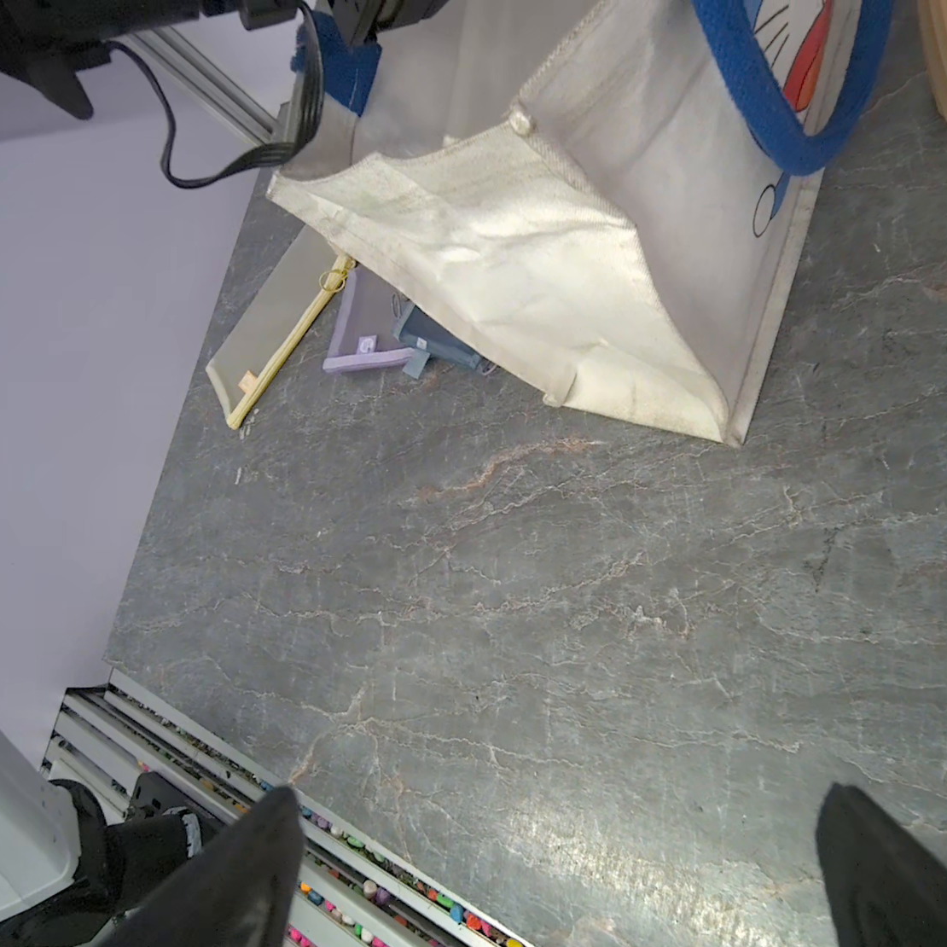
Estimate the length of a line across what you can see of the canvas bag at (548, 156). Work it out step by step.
Real size ~ 28.6 cm
Opposite edges: (327, 96), (807, 226)
Size in pixels = sqrt((807 - 327)**2 + (226 - 96)**2) = 497 px
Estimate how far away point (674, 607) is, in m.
0.353
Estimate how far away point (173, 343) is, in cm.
71.2
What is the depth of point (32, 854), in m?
0.342
